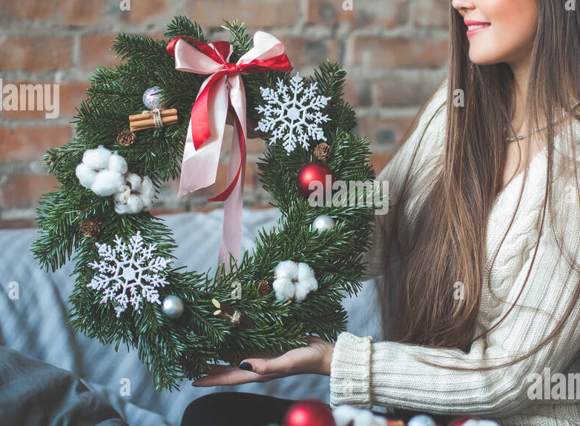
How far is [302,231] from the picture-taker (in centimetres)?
91

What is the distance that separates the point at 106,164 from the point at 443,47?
116 cm

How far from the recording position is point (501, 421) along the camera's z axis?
37.9 inches

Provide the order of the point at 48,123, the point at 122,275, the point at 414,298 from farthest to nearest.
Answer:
the point at 48,123, the point at 414,298, the point at 122,275

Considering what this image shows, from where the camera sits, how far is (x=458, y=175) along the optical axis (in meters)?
1.05

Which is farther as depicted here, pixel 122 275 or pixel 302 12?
pixel 302 12

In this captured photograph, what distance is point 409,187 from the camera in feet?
3.74

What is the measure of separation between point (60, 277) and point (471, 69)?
2.42 feet

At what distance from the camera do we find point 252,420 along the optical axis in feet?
3.46

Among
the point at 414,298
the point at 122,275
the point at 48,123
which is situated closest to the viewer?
the point at 122,275

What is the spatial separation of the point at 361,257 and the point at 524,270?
0.65ft

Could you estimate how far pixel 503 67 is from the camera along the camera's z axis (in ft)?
3.60

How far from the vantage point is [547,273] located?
0.92 m

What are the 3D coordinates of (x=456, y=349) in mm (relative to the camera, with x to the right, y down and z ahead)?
(203, 167, 975)

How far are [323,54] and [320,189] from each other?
2.95ft

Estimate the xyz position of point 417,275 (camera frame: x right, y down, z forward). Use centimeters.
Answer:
(17, 8, 106)

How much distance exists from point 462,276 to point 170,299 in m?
0.36

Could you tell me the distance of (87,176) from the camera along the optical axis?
90cm

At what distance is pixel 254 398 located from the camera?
3.62 ft

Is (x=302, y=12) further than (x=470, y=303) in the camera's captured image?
Yes

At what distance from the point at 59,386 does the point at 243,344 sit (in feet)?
0.99

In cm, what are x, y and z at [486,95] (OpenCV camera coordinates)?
(27, -16, 109)

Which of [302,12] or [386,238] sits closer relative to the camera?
[386,238]
